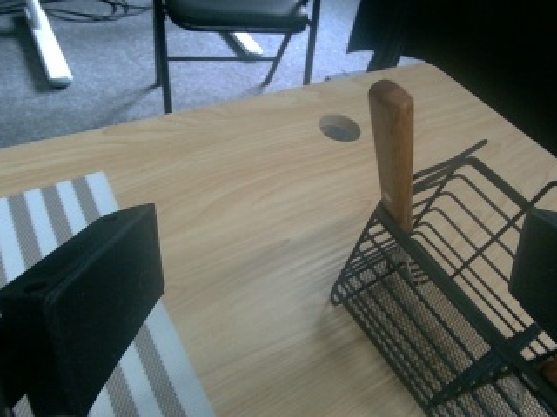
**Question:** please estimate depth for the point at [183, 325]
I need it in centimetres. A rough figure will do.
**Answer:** Roughly 26 centimetres.

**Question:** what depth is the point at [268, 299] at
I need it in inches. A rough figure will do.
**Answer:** Roughly 11 inches.

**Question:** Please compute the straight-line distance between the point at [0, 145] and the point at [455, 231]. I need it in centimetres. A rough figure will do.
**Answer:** Roughly 126 centimetres.

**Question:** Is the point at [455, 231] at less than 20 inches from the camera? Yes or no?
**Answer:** Yes.

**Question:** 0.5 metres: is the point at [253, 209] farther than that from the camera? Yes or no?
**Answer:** No.

